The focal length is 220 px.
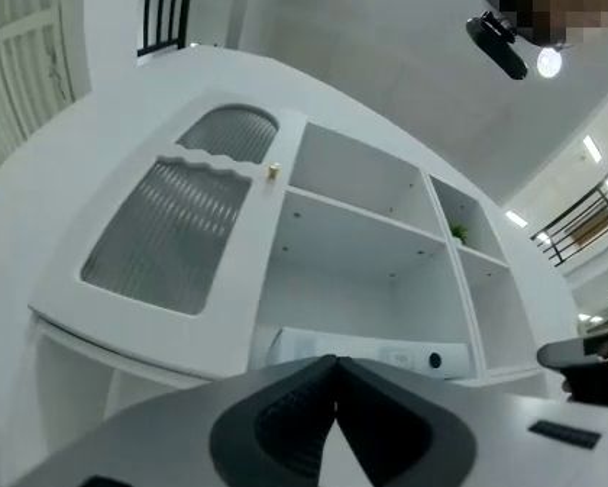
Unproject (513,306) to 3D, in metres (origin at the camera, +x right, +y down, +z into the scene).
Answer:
(0.595, 0.178, 0.448)

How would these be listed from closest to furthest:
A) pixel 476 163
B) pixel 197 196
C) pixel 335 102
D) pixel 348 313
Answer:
pixel 197 196
pixel 348 313
pixel 335 102
pixel 476 163

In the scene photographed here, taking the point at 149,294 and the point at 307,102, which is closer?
the point at 149,294

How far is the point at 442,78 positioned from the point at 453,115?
1.840 feet

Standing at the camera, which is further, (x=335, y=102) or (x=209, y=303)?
(x=335, y=102)

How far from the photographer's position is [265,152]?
1.433 ft

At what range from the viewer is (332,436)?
1.206 ft

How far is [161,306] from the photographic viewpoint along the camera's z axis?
9.00 inches

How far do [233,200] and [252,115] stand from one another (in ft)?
1.01

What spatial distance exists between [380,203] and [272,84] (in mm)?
1226

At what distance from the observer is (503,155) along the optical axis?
8.423 feet

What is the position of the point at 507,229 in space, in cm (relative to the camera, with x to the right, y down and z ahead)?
(156.5, -12.5, 128.0)

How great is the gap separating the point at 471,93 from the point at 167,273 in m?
3.73

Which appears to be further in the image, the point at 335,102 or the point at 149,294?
the point at 335,102

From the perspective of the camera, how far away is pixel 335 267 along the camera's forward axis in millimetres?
590

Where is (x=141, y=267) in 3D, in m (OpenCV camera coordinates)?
(-0.207, 0.028, 0.247)

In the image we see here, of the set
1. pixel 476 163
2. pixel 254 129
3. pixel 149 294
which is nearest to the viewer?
pixel 149 294

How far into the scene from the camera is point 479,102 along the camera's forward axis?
2196 mm

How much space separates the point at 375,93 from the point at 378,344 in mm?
3352

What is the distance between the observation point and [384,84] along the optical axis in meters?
2.49

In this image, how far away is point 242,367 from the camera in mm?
212

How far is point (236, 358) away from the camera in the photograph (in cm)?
21.6

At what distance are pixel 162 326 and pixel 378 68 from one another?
133.85 inches
